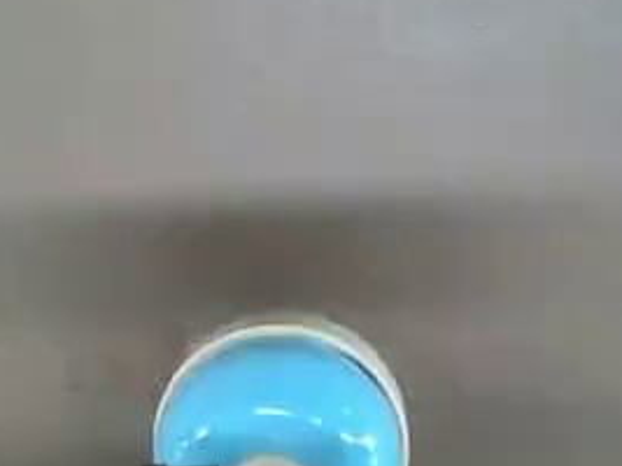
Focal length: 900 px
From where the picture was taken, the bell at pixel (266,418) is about 7.8 inches away.
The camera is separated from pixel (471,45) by 8.4 inches.
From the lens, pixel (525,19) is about 8.3 inches away.
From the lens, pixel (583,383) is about 8.8 inches away.
